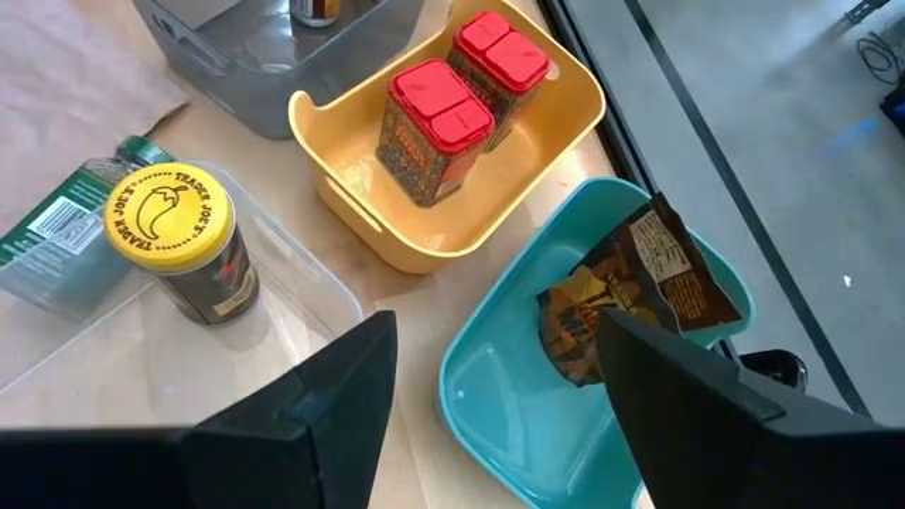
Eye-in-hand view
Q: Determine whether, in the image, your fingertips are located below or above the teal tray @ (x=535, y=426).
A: The fingertips appear above the teal tray @ (x=535, y=426) in the image.
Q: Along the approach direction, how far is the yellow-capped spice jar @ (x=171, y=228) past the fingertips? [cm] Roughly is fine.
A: About 9 centimeters along the axis.
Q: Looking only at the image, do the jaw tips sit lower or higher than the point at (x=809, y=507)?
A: The jaw tips are higher in the image.
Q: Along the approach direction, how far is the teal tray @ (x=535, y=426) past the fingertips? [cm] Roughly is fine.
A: About 16 centimeters along the axis.
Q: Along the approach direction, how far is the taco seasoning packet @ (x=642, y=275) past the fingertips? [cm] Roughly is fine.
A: About 12 centimeters along the axis.
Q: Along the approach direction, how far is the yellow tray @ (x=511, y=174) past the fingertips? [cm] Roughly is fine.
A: About 29 centimeters along the axis.
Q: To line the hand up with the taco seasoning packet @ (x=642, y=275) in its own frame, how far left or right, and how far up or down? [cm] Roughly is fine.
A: Go 9 centimeters to the right and 4 centimeters down.
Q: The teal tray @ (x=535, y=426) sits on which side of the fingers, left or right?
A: From what I can see, right.
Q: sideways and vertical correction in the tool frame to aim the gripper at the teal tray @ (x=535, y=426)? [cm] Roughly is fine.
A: The alignment correction needed for the teal tray @ (x=535, y=426) in the gripper frame is 5 centimeters to the right and 16 centimeters down.
